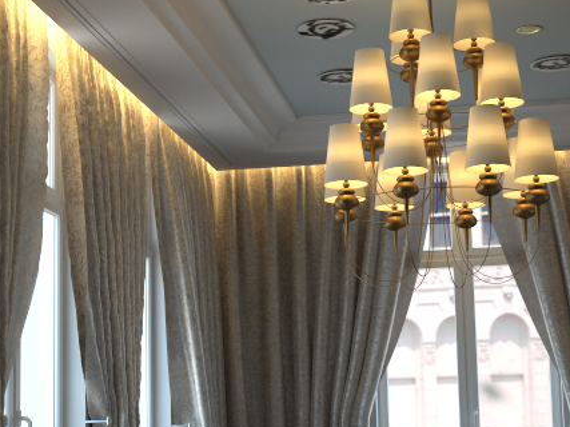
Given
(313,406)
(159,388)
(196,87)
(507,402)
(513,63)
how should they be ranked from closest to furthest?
(513,63)
(196,87)
(159,388)
(313,406)
(507,402)

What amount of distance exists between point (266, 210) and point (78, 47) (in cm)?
409

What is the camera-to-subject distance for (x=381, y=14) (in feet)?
28.4

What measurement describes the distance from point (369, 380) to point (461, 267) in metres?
1.62

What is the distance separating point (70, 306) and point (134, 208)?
112 centimetres

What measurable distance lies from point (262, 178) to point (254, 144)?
3.67 ft

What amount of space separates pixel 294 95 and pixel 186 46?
2.28m

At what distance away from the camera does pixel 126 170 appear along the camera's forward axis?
9.56m

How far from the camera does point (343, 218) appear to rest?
7.34m

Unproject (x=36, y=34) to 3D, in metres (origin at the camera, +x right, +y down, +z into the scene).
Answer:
(-1.66, -1.20, 8.02)

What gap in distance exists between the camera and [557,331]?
11.5 m

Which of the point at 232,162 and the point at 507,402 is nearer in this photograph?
the point at 232,162

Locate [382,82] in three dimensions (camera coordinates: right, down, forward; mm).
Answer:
(574, -771, 7008)

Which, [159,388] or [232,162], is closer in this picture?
[159,388]

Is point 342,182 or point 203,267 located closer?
point 342,182

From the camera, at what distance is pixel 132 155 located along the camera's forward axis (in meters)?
9.74

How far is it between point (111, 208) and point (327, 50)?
7.00ft

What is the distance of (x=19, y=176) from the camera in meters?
7.38

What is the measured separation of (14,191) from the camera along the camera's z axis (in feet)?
23.6

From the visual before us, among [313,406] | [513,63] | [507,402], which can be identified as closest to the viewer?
[513,63]

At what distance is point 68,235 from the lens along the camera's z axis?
8.49 m

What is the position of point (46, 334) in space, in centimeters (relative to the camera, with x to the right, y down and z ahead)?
(-179, 90, 884)

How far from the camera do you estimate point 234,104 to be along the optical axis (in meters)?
10.2
